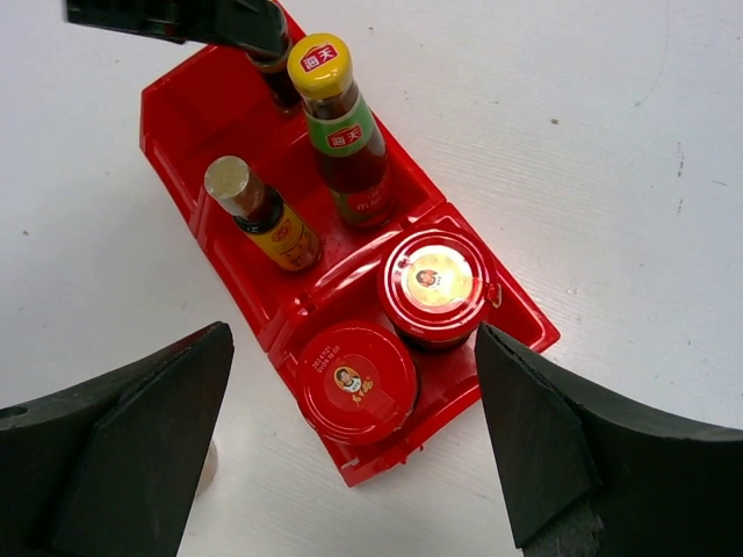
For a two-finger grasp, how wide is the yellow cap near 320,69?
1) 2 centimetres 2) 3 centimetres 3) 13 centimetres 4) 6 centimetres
2

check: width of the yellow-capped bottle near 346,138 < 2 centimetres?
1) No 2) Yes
1

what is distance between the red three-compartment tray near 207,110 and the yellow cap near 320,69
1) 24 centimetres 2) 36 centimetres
1

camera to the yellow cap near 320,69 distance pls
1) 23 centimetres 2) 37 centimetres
1

